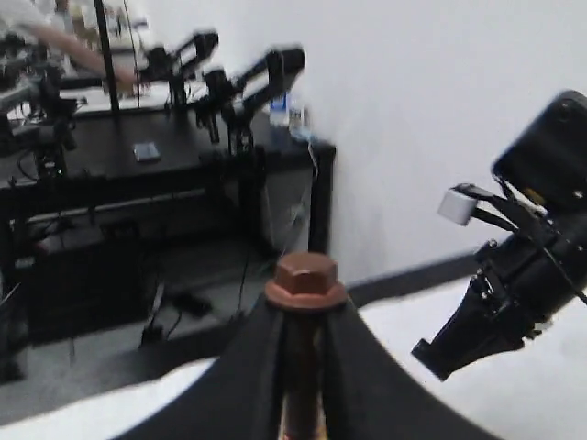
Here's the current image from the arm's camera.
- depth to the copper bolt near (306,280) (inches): 4.1
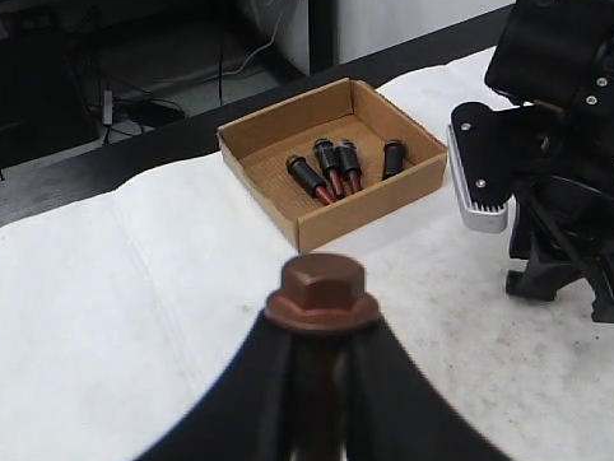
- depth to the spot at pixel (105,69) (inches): 83.3
